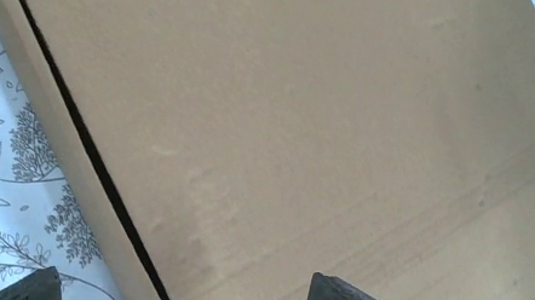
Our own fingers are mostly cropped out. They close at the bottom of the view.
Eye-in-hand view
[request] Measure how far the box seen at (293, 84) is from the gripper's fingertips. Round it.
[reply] 12 cm.
